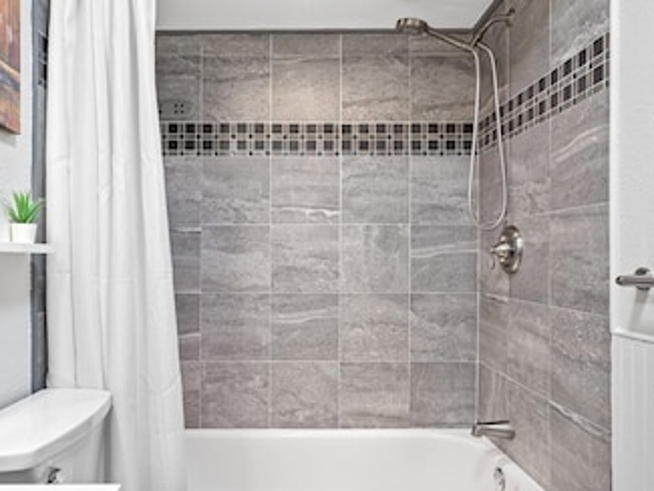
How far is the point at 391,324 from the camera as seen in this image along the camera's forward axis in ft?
9.07

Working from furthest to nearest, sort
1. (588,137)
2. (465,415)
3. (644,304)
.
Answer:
(465,415) → (588,137) → (644,304)

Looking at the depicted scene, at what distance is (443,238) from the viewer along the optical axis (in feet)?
9.20

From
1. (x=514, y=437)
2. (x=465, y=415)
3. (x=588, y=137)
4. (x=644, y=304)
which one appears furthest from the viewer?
(x=465, y=415)

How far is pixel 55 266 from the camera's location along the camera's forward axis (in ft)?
5.51

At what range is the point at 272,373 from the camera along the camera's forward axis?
2.71 meters

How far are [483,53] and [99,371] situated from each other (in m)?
2.09

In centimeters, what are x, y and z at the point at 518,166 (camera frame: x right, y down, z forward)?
(71, -30, 240)

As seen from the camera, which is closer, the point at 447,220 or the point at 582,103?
the point at 582,103

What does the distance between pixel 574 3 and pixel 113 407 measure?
1.82 m

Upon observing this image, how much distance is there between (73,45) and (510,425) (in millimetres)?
2008

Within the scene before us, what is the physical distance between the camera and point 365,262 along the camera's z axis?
109 inches

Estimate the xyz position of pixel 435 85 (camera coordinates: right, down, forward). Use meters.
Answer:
(0.48, -0.71, 2.83)

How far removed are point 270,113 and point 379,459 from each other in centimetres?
158

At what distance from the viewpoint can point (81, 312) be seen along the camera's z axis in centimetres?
168

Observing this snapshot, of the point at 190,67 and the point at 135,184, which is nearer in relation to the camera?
the point at 135,184

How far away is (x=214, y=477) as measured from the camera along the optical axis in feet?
8.51

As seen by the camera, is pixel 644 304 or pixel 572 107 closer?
pixel 644 304

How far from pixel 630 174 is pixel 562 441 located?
0.87m

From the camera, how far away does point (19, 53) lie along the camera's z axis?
5.14 ft

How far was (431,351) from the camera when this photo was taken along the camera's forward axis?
278 centimetres

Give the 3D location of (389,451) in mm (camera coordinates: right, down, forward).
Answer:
(261, 887, 2645)

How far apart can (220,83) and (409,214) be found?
102 cm
